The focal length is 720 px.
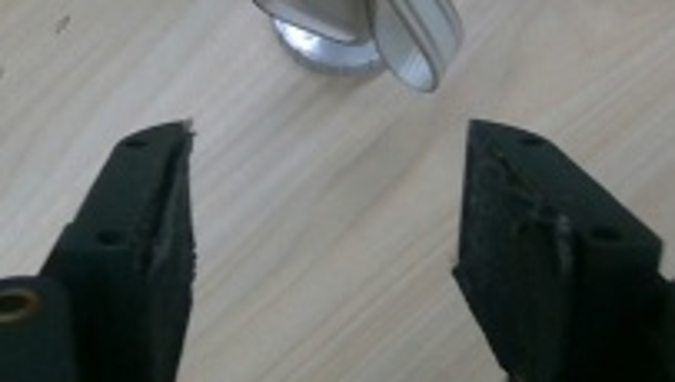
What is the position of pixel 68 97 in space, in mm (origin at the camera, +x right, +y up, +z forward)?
(-113, 39, 291)

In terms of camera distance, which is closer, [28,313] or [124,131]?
[28,313]

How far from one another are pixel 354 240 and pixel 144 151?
0.649 ft

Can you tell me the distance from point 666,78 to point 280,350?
0.186 meters

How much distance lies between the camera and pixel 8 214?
0.288 meters

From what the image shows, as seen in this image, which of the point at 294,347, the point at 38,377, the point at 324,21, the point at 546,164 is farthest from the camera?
the point at 294,347

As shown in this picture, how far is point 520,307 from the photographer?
0.293 ft

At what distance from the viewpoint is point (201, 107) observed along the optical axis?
0.956 ft

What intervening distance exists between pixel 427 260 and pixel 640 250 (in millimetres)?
215

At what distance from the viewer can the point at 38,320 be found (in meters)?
0.066

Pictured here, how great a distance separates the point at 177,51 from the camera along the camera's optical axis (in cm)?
29.3

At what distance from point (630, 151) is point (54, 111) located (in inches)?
9.14

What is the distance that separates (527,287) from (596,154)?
0.221m

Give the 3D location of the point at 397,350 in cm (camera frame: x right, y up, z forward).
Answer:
(2.2, -6.0, 28.6)

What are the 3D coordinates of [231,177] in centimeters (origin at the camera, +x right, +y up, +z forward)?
(-4.3, 0.6, 29.0)

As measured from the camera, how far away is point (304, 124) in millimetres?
291

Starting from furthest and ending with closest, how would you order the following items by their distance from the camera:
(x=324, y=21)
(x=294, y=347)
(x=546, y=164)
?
(x=294, y=347) > (x=324, y=21) > (x=546, y=164)

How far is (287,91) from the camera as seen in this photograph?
292 mm

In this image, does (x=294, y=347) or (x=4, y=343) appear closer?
(x=4, y=343)

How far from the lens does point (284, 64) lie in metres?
0.293

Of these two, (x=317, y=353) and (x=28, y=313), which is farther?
(x=317, y=353)

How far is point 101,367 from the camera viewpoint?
75 mm

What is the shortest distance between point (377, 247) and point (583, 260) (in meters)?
0.214
